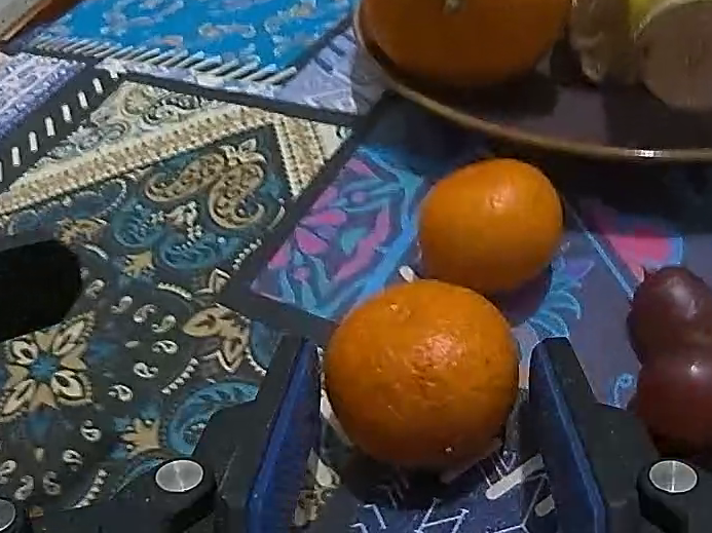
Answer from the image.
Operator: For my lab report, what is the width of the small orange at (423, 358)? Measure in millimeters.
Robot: 35 mm
